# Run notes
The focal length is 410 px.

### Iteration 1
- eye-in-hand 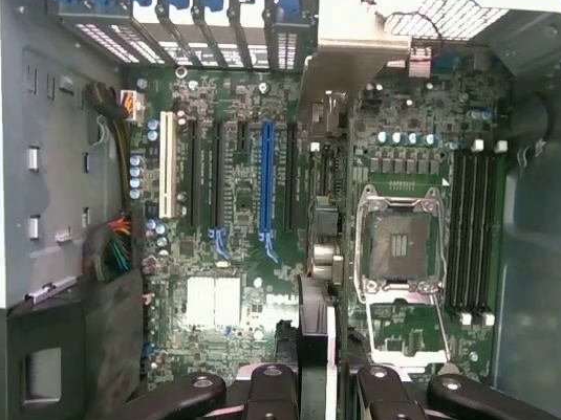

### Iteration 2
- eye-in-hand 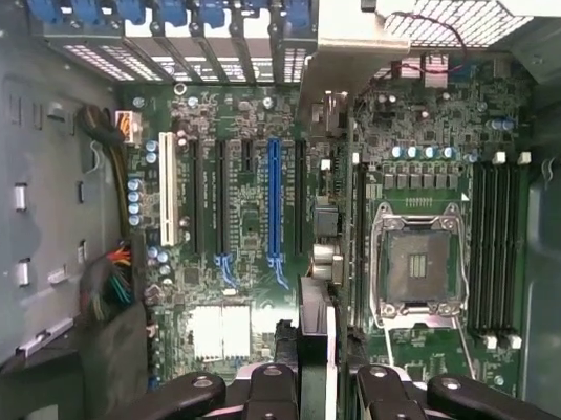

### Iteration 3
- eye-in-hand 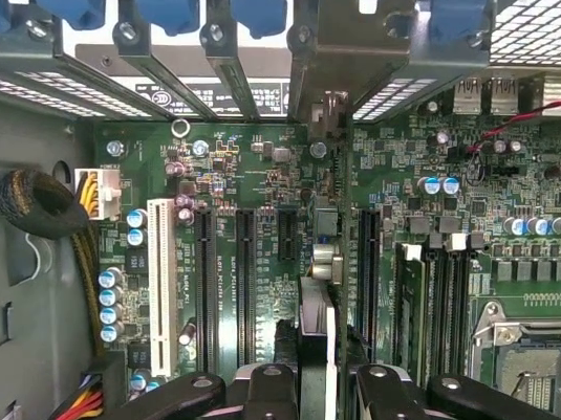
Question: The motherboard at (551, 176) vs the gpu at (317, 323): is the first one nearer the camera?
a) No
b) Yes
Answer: a

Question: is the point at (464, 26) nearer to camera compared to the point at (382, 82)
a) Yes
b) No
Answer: a

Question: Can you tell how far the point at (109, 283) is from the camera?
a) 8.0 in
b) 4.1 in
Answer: a

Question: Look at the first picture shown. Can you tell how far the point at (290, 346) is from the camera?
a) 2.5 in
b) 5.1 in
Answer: b

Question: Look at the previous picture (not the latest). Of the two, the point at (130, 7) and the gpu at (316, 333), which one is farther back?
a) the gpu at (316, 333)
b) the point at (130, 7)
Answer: b

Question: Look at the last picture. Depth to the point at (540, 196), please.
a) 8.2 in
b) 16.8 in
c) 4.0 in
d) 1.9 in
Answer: a

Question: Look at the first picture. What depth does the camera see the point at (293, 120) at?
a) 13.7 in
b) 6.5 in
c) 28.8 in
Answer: a

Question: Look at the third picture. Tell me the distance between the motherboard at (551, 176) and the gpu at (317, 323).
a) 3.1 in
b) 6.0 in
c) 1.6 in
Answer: b

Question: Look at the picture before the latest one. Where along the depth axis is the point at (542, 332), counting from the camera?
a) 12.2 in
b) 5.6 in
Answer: a

